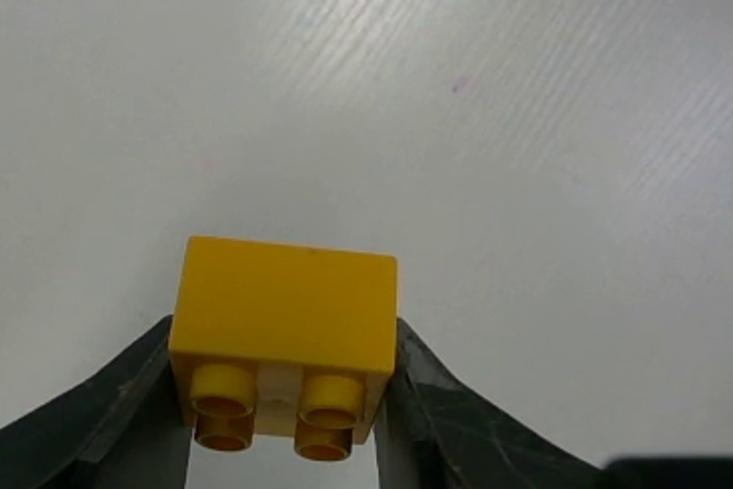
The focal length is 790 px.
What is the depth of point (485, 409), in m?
0.097
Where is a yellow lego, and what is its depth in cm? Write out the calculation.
Pixel: (281, 341)
Edges: (171, 339), (392, 362)
Size in pixels = √((392 - 171)² + (362 - 339)²) = 222 px
Physical size ≈ 3.1 cm
Depth = focal length · physical size / size in pixels = 790 · 3.1 / 222 = 11.0 cm
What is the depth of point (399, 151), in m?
0.329
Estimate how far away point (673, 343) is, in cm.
34.2
